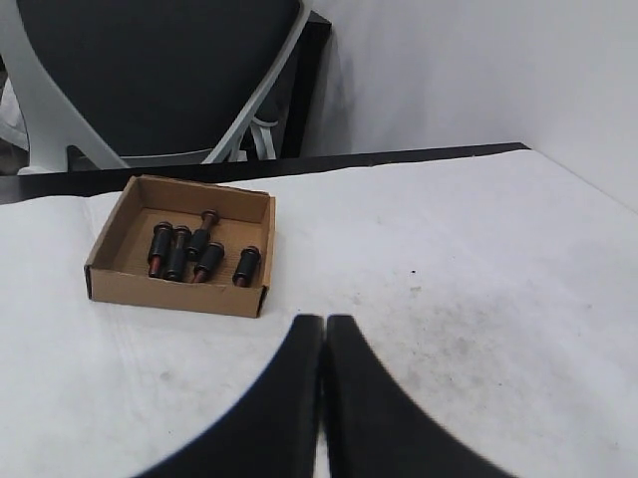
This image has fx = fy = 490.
Ranking the surface at (71, 210) and the surface at (415, 95) by distance from the camera, which comes out farther?
the surface at (415, 95)
Work out which of the surface at (168, 359) and the surface at (326, 88) is closer to the camera.
the surface at (168, 359)
From where the camera sits, does the surface at (409, 320) lie nearer than the surface at (81, 378)? True or false?
false
Depth reading at the surface at (369, 53)?
1214 mm
